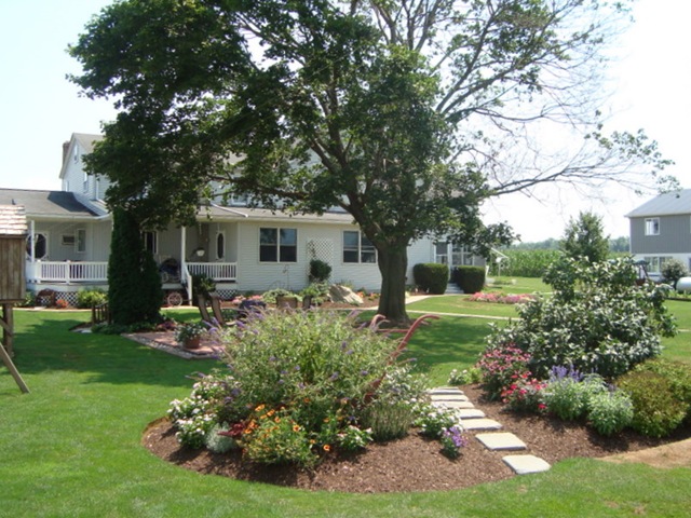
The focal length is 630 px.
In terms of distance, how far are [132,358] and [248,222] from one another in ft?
49.0

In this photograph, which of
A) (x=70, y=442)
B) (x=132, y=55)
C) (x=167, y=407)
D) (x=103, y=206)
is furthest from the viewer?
(x=103, y=206)

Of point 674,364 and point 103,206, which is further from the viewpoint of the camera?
point 103,206

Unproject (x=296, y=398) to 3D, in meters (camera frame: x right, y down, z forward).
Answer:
(-0.46, 1.30, 5.90)

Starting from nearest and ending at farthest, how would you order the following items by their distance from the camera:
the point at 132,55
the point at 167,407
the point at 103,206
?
the point at 167,407 < the point at 132,55 < the point at 103,206

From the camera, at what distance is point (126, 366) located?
442 inches

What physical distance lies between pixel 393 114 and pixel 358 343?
9.64 metres

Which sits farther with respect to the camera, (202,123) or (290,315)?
(202,123)

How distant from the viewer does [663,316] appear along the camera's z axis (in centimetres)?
874

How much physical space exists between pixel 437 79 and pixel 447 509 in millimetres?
12300

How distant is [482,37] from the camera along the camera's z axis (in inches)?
688

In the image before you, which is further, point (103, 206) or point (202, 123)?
point (103, 206)

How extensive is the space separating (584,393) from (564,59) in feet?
43.8

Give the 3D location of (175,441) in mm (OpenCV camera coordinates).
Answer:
(-1704, 1834, 6363)

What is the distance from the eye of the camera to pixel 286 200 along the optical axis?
65.4 ft

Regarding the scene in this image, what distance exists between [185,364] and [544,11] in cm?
1304

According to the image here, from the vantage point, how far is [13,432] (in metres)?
6.54

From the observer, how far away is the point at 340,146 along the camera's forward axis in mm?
17328

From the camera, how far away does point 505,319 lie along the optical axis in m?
19.4

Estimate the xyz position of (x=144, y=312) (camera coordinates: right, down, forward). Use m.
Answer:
(-5.27, 1.40, 16.62)

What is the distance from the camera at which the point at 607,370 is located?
791 centimetres

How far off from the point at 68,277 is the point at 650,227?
3835 cm

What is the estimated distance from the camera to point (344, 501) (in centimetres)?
493
